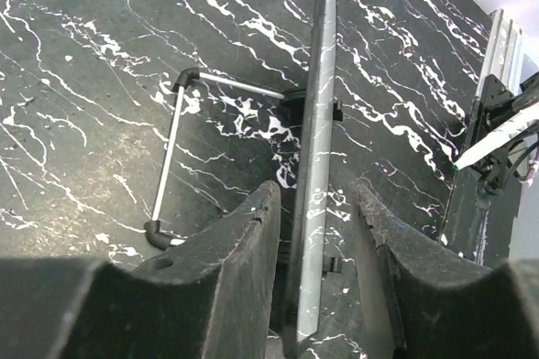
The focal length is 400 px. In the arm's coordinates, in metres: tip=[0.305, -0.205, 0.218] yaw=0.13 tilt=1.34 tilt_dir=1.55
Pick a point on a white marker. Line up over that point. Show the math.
White marker: at (522, 120)
Going straight down, the gripper lands at: (171, 255)
Error right in the image ≈ 0.138 m
Error up in the image ≈ 0.064 m
Image right, in the arm's axes = (cos(yaw), sin(yaw)) = (cos(0.13), sin(0.13)) = (0.992, 0.130)
Image up, in the arm's axes = (-sin(yaw), cos(yaw)) = (-0.130, 0.992)
Move = error right × image right + error up × image up = 0.138 × (0.992, 0.130) + 0.064 × (-0.130, 0.992) = (0.129, 0.081) m
New position = tip + move = (0.305, -0.205) + (0.129, 0.081) = (0.434, -0.124) m
Length of the move = √(0.129² + 0.081²) = 0.152 m
Lined up to begin with (within 0.02 m)? 0.152 ≥ 0.02, so no
